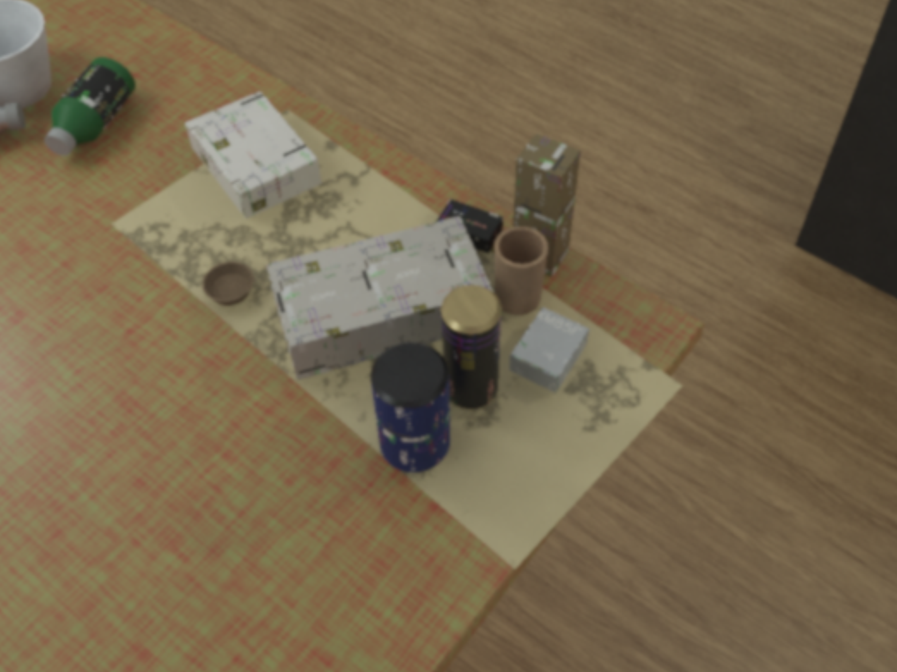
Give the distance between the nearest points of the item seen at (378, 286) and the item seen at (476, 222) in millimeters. 9
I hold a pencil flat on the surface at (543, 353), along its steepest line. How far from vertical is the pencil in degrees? 90
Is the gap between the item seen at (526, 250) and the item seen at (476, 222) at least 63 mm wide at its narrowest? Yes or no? No.
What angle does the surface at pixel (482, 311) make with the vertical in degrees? 89
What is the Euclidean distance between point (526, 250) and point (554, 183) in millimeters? 93
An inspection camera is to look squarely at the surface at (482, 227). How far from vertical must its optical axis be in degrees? 1
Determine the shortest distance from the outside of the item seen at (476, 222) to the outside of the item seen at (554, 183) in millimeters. 25
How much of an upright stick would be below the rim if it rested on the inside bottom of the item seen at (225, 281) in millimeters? 12
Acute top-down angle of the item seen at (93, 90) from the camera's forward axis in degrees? 19
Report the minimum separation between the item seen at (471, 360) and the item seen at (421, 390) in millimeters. 20
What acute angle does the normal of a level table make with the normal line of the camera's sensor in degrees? 35
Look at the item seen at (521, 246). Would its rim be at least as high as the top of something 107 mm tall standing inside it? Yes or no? No.
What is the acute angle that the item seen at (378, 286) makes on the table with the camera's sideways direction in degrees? 18
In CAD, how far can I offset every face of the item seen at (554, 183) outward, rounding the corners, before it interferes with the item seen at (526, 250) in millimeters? 15
